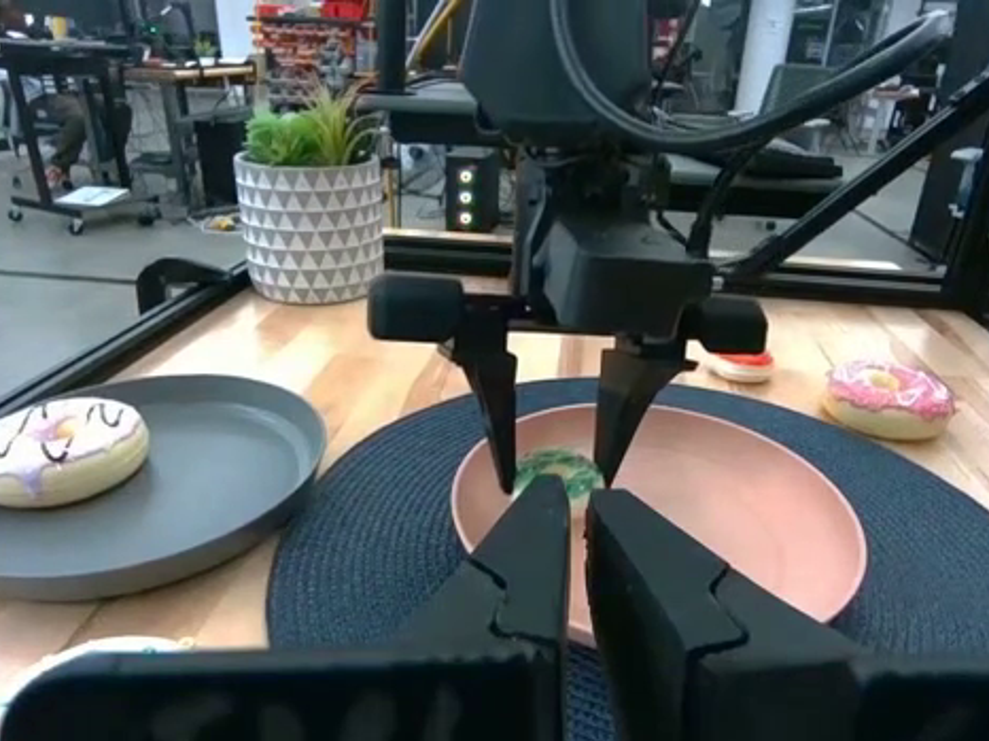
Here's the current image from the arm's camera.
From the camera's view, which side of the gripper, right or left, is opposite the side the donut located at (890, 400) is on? left
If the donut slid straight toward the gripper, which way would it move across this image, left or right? left
